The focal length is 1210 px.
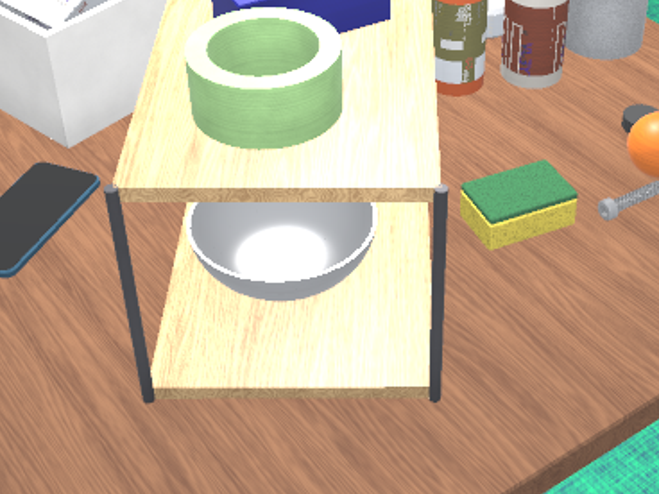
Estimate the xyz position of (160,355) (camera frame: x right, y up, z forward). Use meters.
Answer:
(-0.126, -0.080, 0.919)

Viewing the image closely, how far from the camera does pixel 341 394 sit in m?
0.892

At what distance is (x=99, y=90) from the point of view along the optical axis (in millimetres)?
1142

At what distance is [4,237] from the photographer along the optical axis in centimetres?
103.6

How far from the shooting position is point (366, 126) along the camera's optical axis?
819 millimetres

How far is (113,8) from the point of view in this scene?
111.1 centimetres

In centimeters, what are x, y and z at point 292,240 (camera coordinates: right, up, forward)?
(-3.0, 0.5, 100.8)

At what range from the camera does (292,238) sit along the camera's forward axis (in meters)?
1.010

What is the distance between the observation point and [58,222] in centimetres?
105.0

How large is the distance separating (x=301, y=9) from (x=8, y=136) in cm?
40.4

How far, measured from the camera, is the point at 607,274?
38.80 inches

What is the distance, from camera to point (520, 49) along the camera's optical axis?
3.856 ft

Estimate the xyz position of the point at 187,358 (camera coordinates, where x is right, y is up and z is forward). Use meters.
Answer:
(-0.105, -0.083, 0.915)
